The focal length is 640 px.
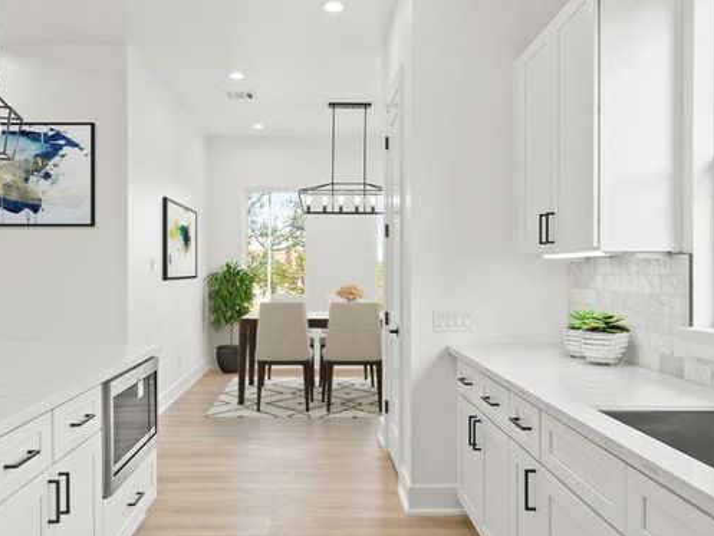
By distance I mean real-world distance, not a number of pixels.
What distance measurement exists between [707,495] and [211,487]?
2.97 meters

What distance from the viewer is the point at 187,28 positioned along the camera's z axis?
440cm

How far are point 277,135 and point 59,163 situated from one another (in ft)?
12.5

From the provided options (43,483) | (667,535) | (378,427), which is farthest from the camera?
(378,427)

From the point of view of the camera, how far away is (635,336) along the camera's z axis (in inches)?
110

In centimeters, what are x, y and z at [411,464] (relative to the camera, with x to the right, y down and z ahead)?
(27, 102, 336)

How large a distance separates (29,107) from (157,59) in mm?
1067

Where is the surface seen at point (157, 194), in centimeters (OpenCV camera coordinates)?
(-183, -67, 566)

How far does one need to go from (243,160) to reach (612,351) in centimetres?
628

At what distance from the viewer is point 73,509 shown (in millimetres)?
2088

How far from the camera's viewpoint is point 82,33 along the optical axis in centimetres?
445

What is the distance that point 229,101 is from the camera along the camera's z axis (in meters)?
6.43

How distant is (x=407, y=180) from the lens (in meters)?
3.46

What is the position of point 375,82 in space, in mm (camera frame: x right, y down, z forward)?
(156, -1714, 5883)

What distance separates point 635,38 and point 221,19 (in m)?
2.79

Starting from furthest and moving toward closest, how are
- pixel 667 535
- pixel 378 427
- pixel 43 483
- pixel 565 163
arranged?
pixel 378 427 → pixel 565 163 → pixel 43 483 → pixel 667 535

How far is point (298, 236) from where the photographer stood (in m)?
8.40

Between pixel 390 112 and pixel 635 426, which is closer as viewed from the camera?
pixel 635 426

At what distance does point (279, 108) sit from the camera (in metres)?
6.72

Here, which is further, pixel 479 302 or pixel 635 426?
pixel 479 302

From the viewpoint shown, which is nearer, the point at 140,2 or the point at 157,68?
the point at 140,2

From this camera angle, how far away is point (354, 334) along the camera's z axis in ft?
18.9

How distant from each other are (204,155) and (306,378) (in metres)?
3.62
